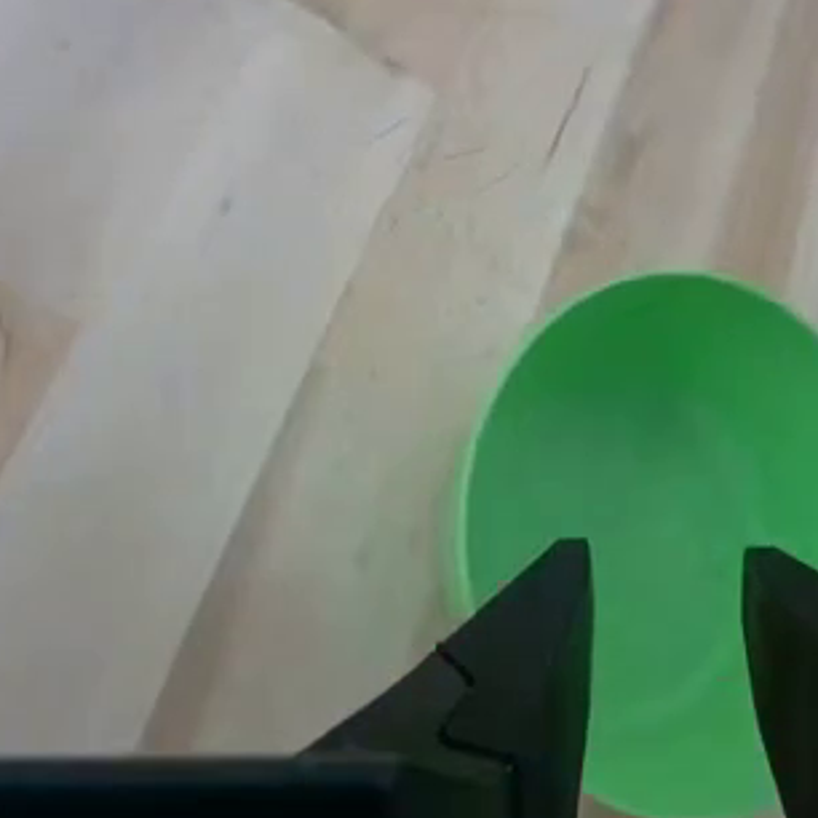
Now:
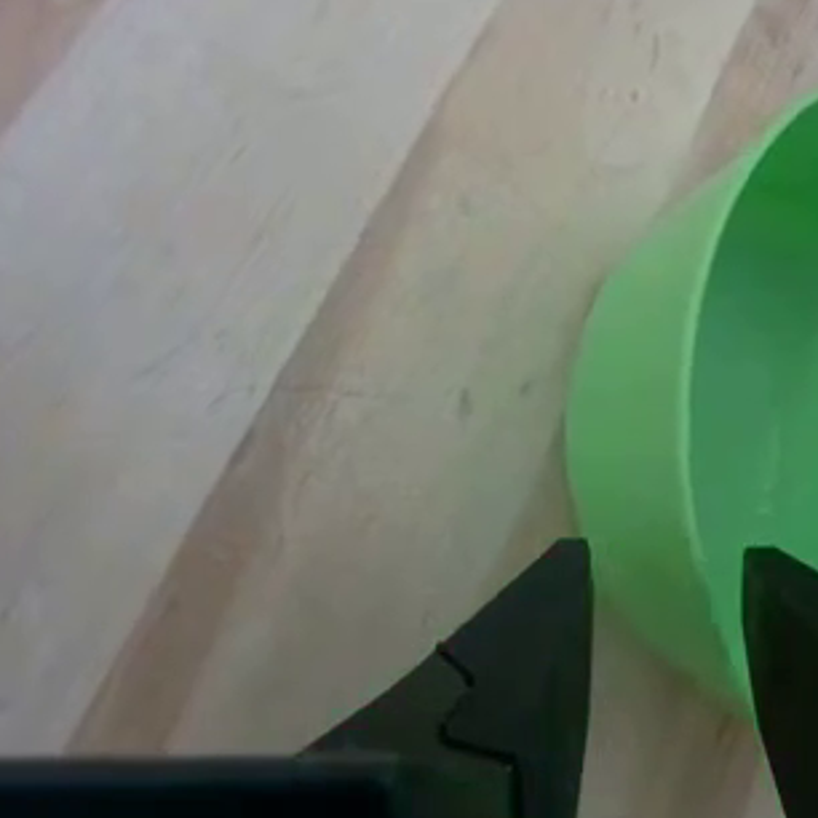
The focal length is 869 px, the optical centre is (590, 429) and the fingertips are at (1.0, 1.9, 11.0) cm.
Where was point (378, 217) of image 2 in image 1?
[282, 434]
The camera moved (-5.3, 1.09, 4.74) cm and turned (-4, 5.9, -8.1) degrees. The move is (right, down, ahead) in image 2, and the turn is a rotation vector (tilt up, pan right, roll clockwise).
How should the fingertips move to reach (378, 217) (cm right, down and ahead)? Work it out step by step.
Match in image 1: (282, 434)
Lens distortion: small
Corrected for the turn = (282, 434) rotated by (4, -5.9, 8.1) degrees = (183, 320)
Parallax in x = 183 - 378 = -195 px
Pixels from centre = 183 - 590 = -407 px
Depth = (focal length * move right - pixels from centre * move ahead) / parallax = (869 * (-5.3) - (-407) * 4.74) / (-195) = (-4605.7 - (-1929.18)) / (-195) = -2676.52 / (-195) = 13.7 cm
Right of the camera = (x - centre x) * depth / focal length = (378 - 590) * 13.7 / 869 = -3.3 cm
Down from the camera = (y - centre y) * depth / focal length = (217 - 429) * 13.7 / 869 = -3.3 cm
From the fingertips = (right, down, depth) - fingertips = (-3.3, -3.3, 13.7) - (1.0, 1.9, 11.0) = (-4.3, -5.2, 2.7) cm
If I closed now, would that point be between the fingertips? no
